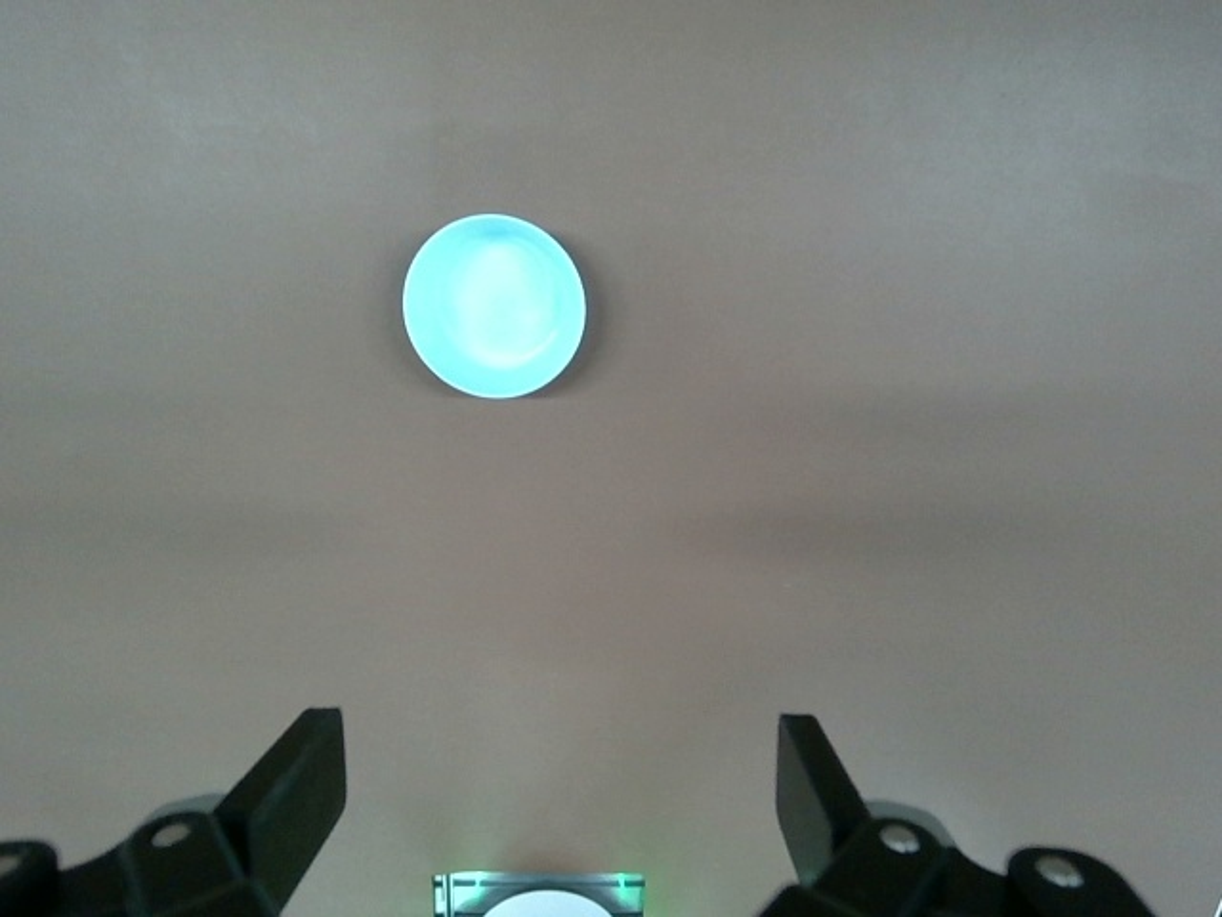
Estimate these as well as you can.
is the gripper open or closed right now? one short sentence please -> the gripper is open, with its two fingers spread well apart.
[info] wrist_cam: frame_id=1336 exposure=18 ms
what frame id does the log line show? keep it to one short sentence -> the log line shows frame id 1336.
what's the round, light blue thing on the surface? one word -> bowl
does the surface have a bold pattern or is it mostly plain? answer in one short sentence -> it's mostly plain, a greyish brown with some soft shadows.
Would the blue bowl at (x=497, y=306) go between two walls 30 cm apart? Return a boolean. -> True
